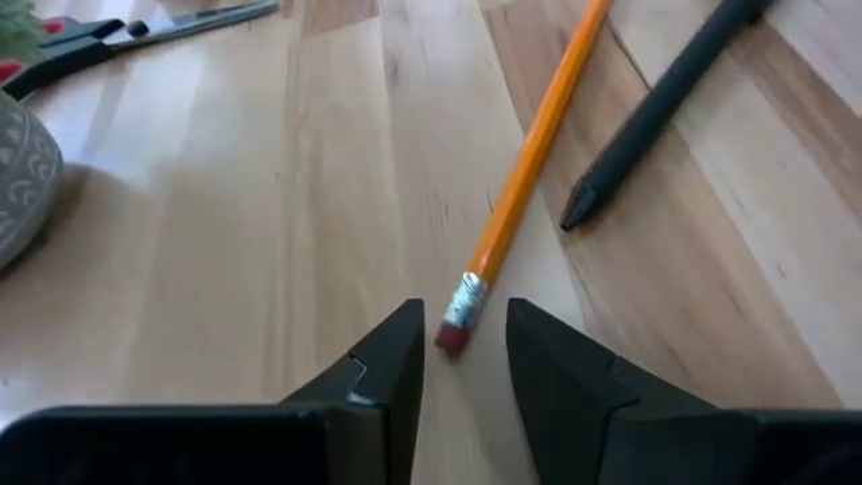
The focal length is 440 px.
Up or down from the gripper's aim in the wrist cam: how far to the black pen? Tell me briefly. Approximately 43 mm up.
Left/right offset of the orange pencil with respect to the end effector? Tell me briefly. Best guess: 3 mm right.
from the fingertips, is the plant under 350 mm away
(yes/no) yes
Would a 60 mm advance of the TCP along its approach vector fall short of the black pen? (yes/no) no
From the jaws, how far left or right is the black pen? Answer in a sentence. That's 50 mm right.
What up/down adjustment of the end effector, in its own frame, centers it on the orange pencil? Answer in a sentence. It's 9 mm up.
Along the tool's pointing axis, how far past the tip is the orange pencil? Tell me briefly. 13 mm ahead.
